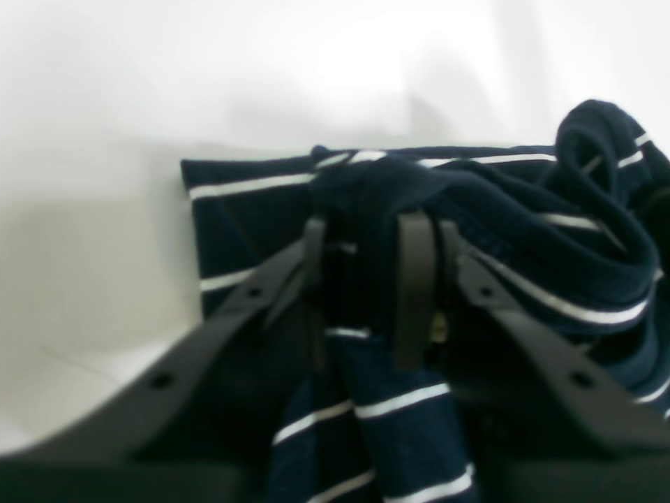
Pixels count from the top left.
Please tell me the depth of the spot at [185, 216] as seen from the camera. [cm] 12.2 centimeters
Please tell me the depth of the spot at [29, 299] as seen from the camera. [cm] 10.3 centimeters
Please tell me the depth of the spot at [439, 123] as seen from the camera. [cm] 18.1 centimeters
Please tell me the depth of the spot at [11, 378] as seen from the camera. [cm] 9.9 centimeters
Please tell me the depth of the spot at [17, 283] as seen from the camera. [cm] 10.2 centimeters
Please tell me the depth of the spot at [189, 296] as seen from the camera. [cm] 11.8 centimeters
